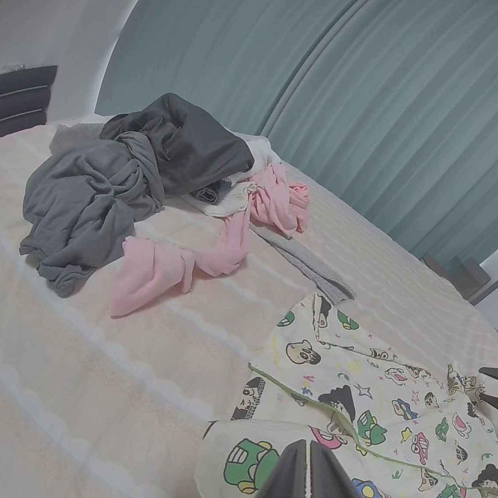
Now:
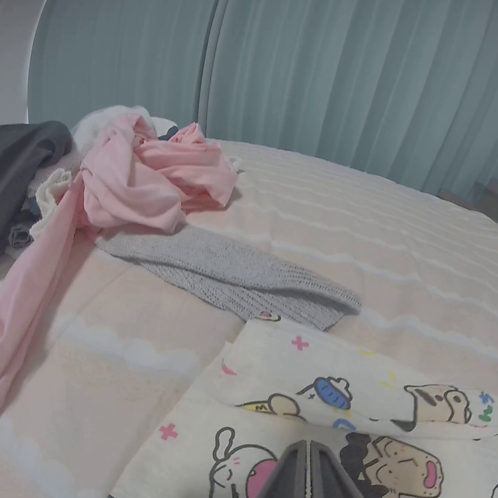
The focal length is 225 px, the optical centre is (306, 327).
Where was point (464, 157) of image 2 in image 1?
[453, 235]
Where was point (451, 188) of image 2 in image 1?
[435, 255]
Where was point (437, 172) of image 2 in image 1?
[428, 239]
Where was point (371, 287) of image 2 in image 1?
[359, 293]
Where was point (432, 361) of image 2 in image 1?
[375, 325]
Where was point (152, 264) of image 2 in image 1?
[281, 249]
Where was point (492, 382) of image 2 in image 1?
[399, 347]
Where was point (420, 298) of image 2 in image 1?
[378, 306]
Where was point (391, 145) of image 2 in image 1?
[400, 209]
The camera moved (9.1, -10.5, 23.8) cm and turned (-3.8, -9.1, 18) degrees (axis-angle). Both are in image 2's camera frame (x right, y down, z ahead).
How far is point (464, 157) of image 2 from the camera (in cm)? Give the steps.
In image 1: (453, 235)
Lens distortion: too large to triangulate
Depth ~ 92.2 cm
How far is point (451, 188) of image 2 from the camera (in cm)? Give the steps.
In image 1: (435, 255)
Lens distortion: too large to triangulate
Depth ~ 108.5 cm
